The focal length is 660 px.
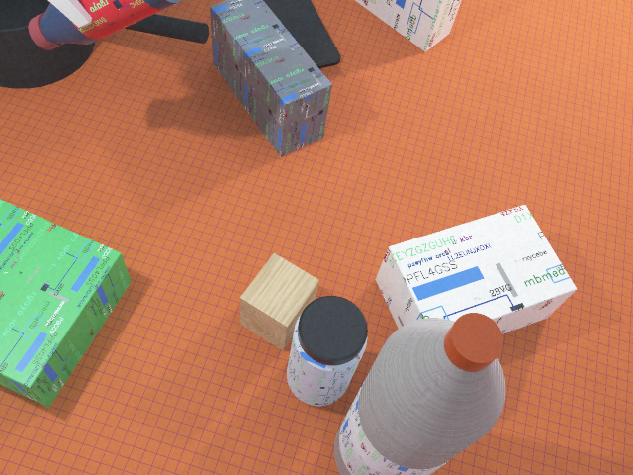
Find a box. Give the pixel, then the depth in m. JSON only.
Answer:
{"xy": [477, 273], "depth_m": 0.658}

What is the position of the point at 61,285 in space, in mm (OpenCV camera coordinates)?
(-239, 45, 622)

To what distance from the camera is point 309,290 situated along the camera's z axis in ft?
2.109

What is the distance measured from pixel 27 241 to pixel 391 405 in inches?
16.00

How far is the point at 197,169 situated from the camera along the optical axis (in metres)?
0.780

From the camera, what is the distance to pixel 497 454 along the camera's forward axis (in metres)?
0.651

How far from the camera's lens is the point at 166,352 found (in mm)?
669

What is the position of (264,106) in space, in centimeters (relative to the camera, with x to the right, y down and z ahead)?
(-6.0, -15.2, 76.9)

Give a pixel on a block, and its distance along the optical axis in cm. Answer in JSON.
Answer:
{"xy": [277, 301], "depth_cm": 63.4}

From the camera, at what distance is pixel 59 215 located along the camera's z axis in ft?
2.405

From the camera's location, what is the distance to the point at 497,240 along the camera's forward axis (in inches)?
26.75

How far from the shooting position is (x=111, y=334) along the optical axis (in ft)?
2.206

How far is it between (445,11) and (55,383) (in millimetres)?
644

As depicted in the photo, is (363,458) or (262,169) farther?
(262,169)

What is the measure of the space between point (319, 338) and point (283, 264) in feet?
0.413

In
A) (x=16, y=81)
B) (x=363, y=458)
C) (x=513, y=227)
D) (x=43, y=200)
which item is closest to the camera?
(x=363, y=458)

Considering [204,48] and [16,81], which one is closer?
[16,81]

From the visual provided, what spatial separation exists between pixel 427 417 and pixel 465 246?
0.970ft

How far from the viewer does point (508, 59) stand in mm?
918
